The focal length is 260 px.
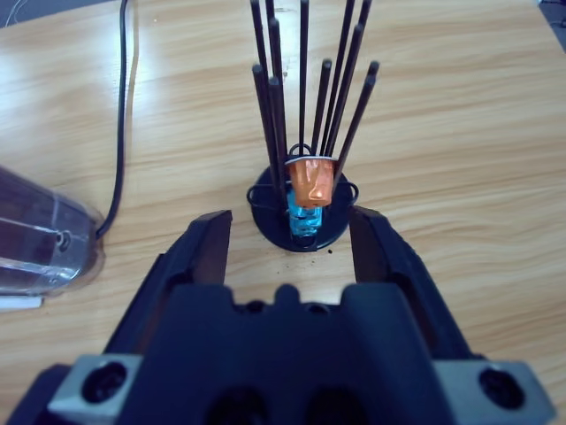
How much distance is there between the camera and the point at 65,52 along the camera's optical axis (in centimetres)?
34.8

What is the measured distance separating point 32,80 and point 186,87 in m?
0.217

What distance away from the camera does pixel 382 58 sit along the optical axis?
0.338 meters

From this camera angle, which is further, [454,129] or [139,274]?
[454,129]

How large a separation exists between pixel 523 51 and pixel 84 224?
575 millimetres

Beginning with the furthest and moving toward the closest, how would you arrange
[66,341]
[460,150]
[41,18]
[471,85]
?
1. [41,18]
2. [471,85]
3. [460,150]
4. [66,341]

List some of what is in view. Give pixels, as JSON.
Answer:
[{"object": "black cable", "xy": [119, 133]}, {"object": "blue capsule", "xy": [302, 220]}]

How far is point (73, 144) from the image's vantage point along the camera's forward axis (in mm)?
313

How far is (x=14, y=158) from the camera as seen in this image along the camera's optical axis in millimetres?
310

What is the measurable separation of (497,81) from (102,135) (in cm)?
49.7

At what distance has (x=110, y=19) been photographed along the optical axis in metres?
0.361

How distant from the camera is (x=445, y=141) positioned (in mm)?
307

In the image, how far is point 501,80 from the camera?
0.328 m

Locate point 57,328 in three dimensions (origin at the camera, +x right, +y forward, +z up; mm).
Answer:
(-237, 262, -105)

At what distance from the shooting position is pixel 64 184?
0.300 m

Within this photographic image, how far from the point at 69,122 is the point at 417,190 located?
426 mm

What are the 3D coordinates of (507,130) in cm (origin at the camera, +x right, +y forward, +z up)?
(26.0, 31.0, 11.3)

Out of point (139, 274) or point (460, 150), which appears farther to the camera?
point (460, 150)
